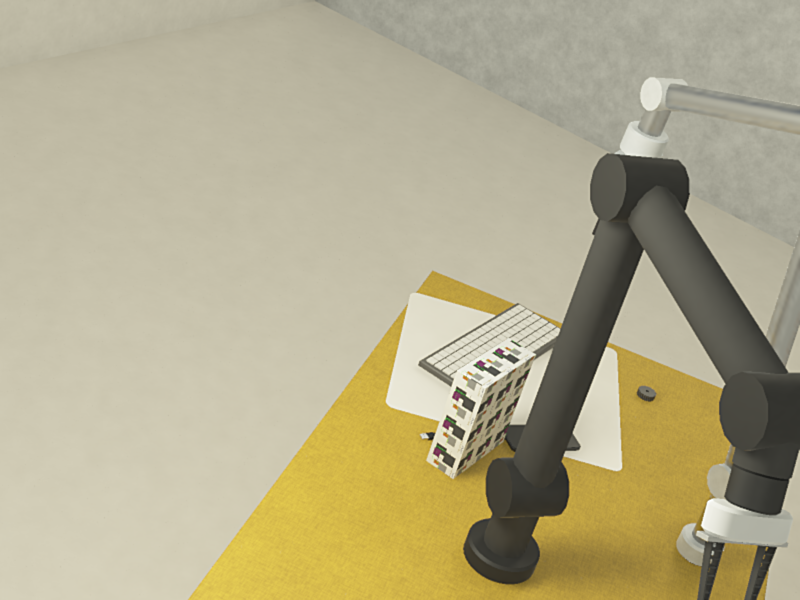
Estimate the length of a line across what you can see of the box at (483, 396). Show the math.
Physical size ≈ 24.9 cm
Opposite edges: (452, 478), (505, 340)
Apparent size = sqrt((505 - 452)^2 + (478 - 340)^2) = 148 px
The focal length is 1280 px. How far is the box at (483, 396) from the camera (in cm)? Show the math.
Distance from the camera = focal length * physical size / apparent size = 1280 * 24.9 / 148 = 215.4 cm
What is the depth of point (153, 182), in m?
4.51
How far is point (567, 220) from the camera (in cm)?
509.1
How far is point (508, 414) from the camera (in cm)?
221.7
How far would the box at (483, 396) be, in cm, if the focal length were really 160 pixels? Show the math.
Distance from the camera = focal length * physical size / apparent size = 160 * 24.9 / 148 = 26.9 cm
